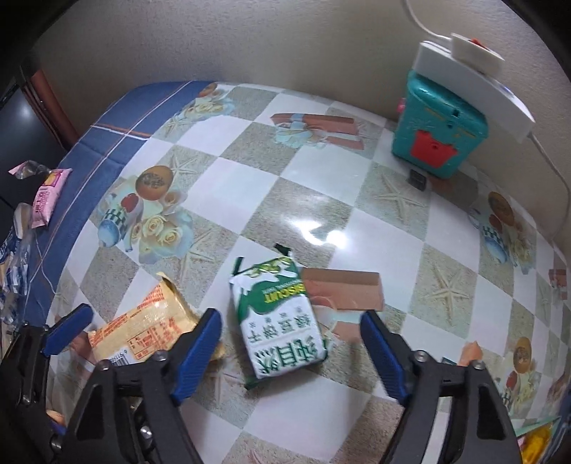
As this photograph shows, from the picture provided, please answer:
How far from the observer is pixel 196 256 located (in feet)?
0.506

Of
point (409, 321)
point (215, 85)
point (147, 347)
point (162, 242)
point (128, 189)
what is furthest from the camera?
point (215, 85)

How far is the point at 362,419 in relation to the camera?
0.111 meters

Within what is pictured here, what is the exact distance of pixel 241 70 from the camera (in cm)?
22.9

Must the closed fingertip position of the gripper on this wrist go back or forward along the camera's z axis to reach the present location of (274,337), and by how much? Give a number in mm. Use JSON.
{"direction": "back", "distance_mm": 18}

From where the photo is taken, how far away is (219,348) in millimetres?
124

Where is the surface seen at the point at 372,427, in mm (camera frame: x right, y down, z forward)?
(58, 122, 108)

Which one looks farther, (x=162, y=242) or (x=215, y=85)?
(x=215, y=85)

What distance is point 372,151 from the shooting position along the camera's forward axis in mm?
192

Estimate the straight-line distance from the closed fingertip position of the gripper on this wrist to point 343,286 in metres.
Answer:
0.041

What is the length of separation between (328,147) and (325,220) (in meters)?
0.082

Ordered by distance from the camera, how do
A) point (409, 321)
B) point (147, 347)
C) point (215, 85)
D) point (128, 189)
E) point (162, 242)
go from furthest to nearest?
point (215, 85)
point (128, 189)
point (162, 242)
point (409, 321)
point (147, 347)

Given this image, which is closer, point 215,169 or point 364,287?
point 364,287

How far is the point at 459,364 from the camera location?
4.65 inches

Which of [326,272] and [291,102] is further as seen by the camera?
[291,102]

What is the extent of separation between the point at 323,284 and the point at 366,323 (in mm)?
46

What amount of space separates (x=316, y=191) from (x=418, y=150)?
111 millimetres

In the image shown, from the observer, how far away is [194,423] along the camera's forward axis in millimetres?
110

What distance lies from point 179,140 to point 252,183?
11.8cm

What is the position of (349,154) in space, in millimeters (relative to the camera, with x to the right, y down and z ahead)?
(58, -93, 189)

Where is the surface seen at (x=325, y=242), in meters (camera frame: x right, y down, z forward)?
(0.026, -0.007, 0.157)

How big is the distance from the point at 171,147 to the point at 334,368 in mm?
260

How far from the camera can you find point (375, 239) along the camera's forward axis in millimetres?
157

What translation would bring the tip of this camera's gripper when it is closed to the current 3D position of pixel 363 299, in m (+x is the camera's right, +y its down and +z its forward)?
(0.050, -0.004, 0.012)

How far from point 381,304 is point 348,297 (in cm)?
2.5

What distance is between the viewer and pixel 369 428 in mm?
108

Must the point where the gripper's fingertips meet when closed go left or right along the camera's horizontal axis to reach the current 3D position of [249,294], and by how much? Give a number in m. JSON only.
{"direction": "left", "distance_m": 0.023}
